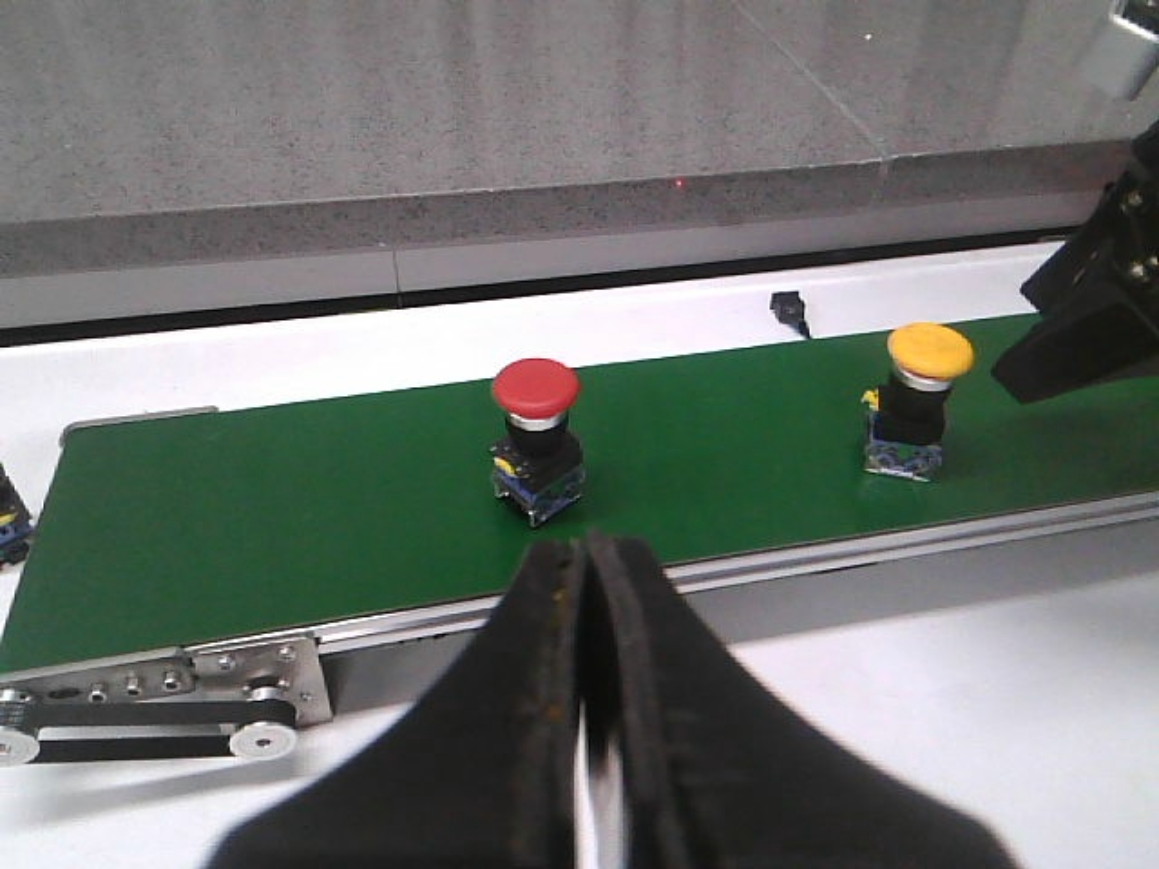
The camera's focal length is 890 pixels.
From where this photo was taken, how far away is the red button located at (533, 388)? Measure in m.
0.384 m
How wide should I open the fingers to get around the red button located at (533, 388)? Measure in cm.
3.7 cm
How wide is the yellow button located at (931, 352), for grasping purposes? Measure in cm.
3.6 cm
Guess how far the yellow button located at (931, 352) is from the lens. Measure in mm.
405 mm
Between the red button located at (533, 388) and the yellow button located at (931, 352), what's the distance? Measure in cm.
18.2 cm
